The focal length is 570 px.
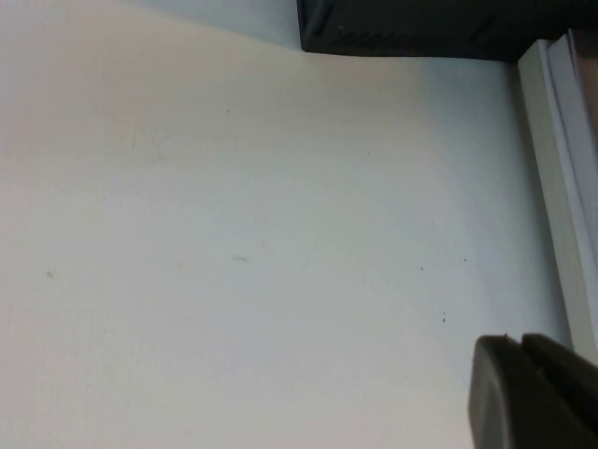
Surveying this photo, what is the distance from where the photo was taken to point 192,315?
0.844 feet

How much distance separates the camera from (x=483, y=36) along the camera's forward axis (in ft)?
1.006

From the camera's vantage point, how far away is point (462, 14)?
0.286 metres

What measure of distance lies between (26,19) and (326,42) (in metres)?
0.147

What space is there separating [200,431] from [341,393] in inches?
2.61

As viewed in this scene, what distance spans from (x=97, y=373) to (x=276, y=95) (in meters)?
0.161

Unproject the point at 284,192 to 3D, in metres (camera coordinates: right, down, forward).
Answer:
(-0.006, -0.023, 0.284)

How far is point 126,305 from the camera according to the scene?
0.251 metres

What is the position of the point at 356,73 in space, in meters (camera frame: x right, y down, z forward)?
(0.033, -0.090, 0.313)

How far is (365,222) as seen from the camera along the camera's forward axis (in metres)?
0.291

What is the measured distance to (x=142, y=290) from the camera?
0.255m

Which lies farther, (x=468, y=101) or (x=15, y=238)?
(x=468, y=101)

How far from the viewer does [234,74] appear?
29.4 cm

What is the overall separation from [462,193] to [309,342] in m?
0.120

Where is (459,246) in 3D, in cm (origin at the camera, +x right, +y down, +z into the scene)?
(8.6, 0.5, 30.0)

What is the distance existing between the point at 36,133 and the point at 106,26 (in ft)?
0.213

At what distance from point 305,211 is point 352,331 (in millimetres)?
64

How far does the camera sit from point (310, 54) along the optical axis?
12.16 inches

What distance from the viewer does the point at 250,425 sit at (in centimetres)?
25.2

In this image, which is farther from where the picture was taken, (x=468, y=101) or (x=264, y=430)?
(x=468, y=101)
